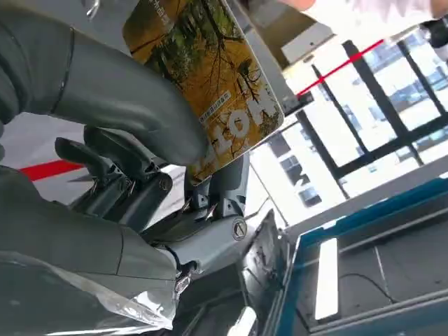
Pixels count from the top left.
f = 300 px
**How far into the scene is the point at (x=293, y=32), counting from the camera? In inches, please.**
97.8 in

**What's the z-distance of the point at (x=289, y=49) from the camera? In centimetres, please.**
234.5 cm

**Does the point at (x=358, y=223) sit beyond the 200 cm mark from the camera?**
yes

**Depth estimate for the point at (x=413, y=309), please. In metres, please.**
1.934 m

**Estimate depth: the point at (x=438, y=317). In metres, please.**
1.881 m

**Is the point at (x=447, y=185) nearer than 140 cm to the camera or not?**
no

